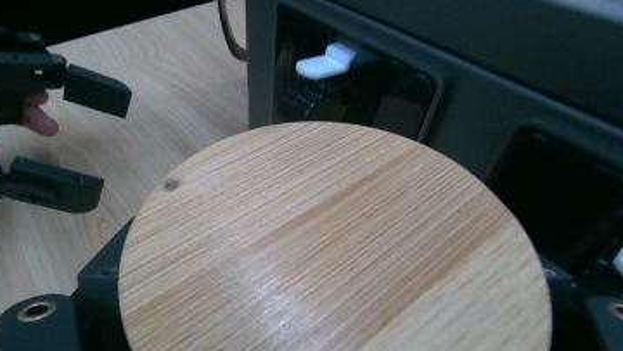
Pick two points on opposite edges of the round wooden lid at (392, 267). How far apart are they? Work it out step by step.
Actual size: about 7.8 cm
Opposite edges: (122, 267), (540, 267)
Apparent size = 540 - 122 = 418 px
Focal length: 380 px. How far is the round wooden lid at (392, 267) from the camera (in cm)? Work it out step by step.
Distance = focal length * actual size / apparent size = 380 * 7.8 / 418 = 7.1 cm
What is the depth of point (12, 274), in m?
0.230
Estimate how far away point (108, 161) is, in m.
0.287
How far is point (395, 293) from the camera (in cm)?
6.7
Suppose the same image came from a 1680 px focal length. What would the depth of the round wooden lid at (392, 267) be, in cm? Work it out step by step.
Distance = focal length * actual size / apparent size = 1680 * 7.8 / 418 = 31.3 cm
